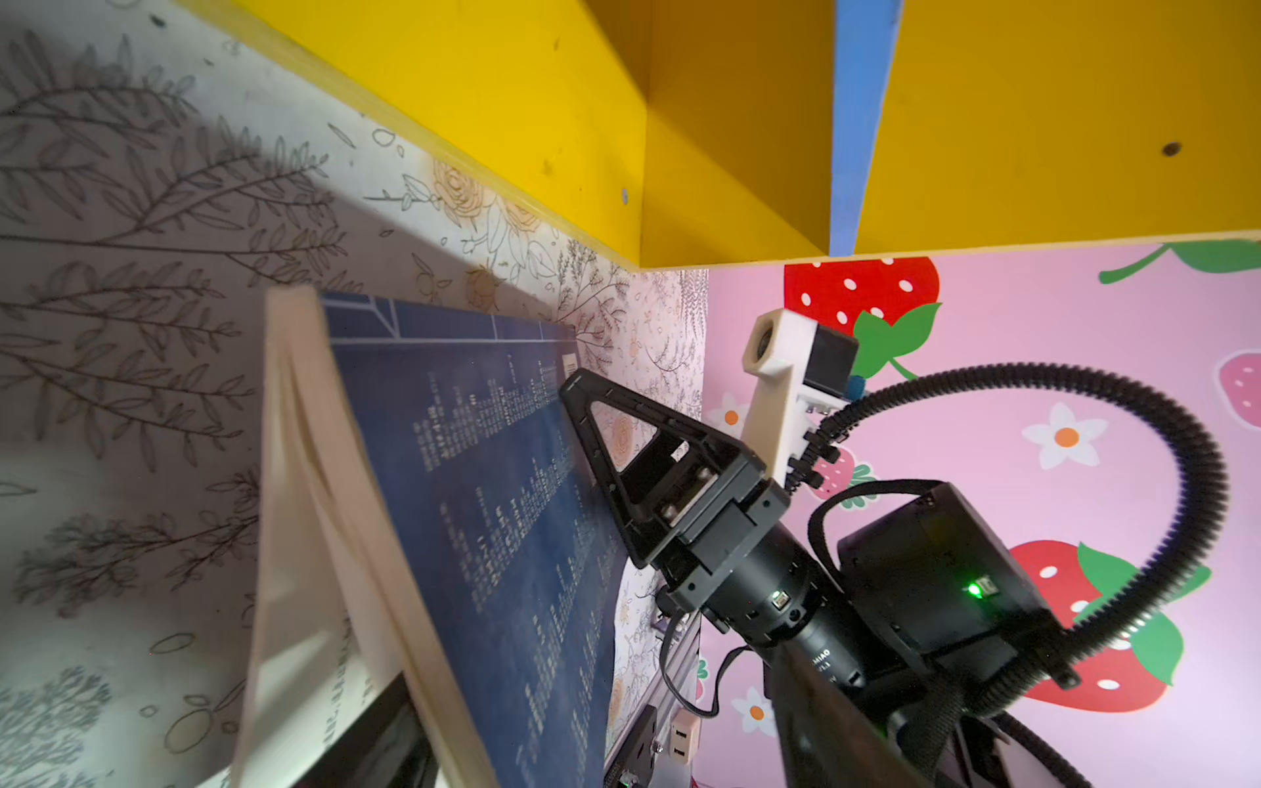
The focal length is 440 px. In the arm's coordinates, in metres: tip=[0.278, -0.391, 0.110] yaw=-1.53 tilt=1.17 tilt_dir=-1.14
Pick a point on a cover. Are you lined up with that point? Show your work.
Cover: at (478, 511)
Spot straight below the gripper: (315, 579)
Gap right in the picture ≈ 0.002 m
Gap up in the picture ≈ 0.027 m
Picture right, in the arm's axes = (cos(yaw), sin(yaw)) = (cos(-1.53), sin(-1.53)) = (0.041, -0.999)
Picture up, in the arm's axes = (-sin(yaw), cos(yaw)) = (0.999, 0.041)
Move = gap right · picture right + gap up · picture up = 0.002 · (0.041, -0.999) + 0.027 · (0.999, 0.041) = (0.027, -0.001) m
Goal = tip + move = (0.278, -0.391) + (0.027, -0.001) = (0.305, -0.392) m
Distance to move = √(0.027² + (-0.001)²) = 0.027 m
Lined up (within 0.02 m)? 0.027 ≥ 0.02, so no
